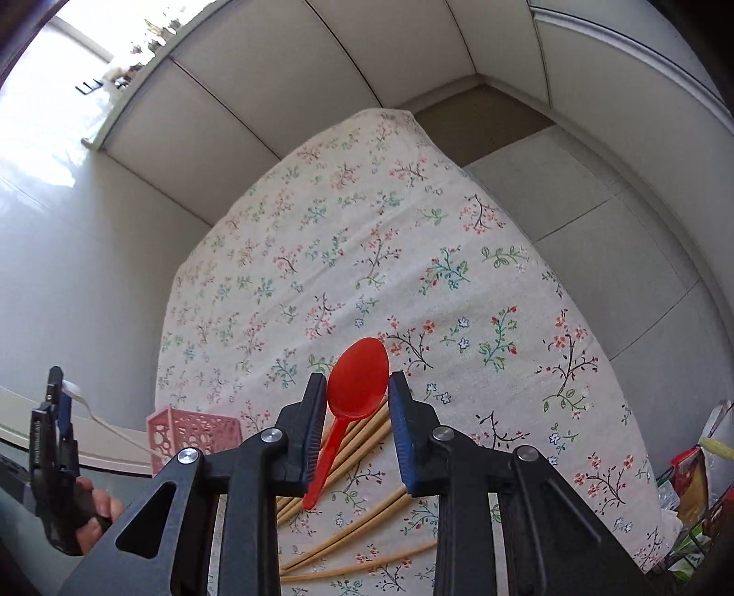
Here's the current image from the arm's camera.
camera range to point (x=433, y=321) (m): 0.242
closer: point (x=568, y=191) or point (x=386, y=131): point (x=386, y=131)
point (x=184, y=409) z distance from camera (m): 0.384
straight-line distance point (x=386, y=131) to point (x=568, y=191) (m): 0.493
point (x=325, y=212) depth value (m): 0.370
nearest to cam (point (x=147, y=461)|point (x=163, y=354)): point (x=147, y=461)
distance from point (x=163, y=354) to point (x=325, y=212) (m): 0.422
